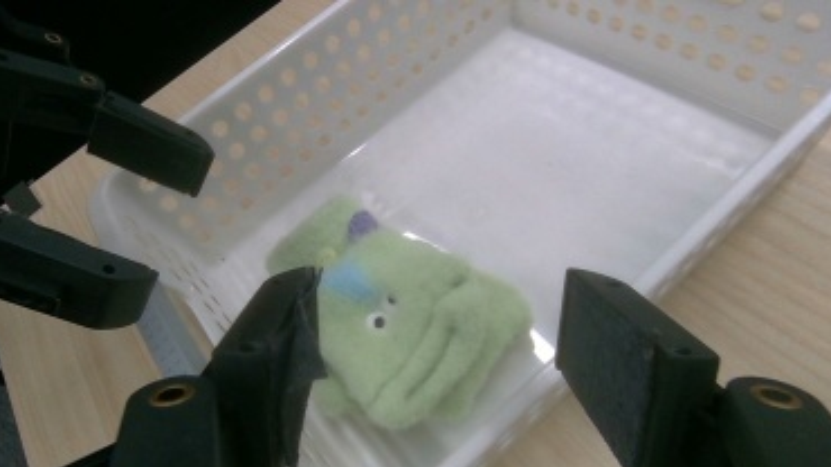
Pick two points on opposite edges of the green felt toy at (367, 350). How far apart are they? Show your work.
Physical size ≈ 8.2 cm
Edge pixels: (335, 414), (424, 242)
Apparent size = sqrt((424 - 335)^2 + (414 - 242)^2) = 194 px
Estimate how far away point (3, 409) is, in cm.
111.9
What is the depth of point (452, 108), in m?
0.306
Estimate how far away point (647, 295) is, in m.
0.138
